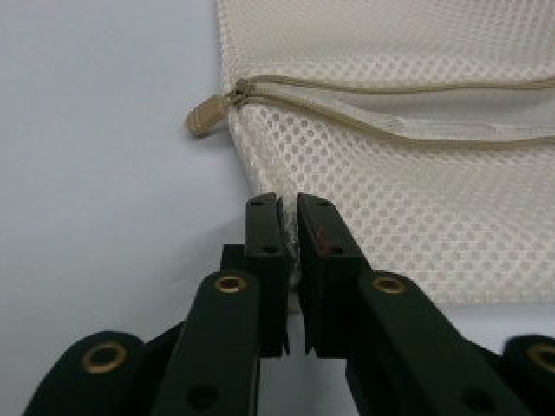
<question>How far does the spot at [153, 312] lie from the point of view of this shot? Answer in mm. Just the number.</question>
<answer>102</answer>
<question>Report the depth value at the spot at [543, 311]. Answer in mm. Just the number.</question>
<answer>107</answer>
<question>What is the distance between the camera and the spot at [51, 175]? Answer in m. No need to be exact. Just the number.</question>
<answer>0.12</answer>
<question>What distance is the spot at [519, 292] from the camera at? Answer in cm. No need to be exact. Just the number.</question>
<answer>10</answer>
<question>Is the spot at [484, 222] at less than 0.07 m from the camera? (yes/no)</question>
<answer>No.</answer>
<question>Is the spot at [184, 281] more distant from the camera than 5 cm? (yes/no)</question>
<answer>Yes.</answer>
